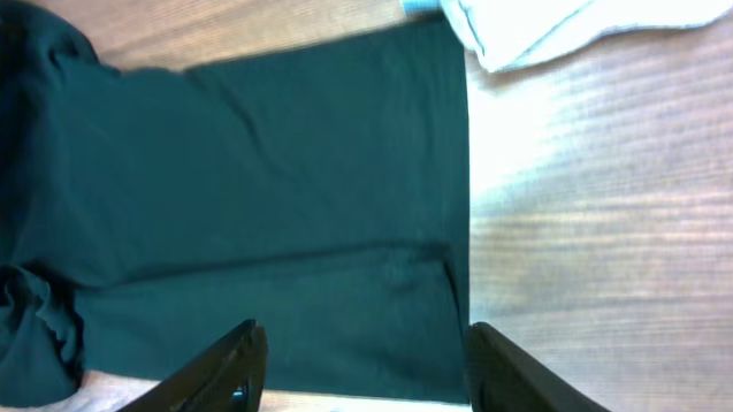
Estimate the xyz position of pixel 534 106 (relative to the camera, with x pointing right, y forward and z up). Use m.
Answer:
(0.124, 0.276, 0.074)

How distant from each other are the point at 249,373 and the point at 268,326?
285 millimetres

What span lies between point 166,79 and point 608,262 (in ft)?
1.373

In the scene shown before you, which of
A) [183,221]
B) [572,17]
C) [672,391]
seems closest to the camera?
[572,17]

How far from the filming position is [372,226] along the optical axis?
1.038ft

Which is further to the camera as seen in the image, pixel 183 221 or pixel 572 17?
pixel 183 221

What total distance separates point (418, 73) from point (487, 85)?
0.054 m

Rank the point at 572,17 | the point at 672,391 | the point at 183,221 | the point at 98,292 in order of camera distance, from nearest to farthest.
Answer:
the point at 572,17 < the point at 672,391 < the point at 183,221 < the point at 98,292

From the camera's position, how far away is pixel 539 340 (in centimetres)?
28.6

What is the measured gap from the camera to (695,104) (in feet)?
0.815

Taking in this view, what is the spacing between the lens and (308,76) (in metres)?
0.324

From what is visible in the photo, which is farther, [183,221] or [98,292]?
[98,292]

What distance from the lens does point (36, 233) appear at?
42.6 centimetres

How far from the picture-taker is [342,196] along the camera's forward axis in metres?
0.322

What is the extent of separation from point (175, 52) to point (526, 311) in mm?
395

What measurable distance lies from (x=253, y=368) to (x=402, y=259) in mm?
230

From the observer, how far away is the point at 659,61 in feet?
0.827

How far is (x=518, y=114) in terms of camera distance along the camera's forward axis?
279 millimetres

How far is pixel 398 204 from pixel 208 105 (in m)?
0.205

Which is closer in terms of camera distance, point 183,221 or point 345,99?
point 345,99

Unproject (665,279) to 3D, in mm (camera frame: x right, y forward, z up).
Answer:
(209, 260, -51)

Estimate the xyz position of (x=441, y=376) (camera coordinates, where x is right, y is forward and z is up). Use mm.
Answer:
(62, 308, -141)

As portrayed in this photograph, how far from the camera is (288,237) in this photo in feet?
1.113
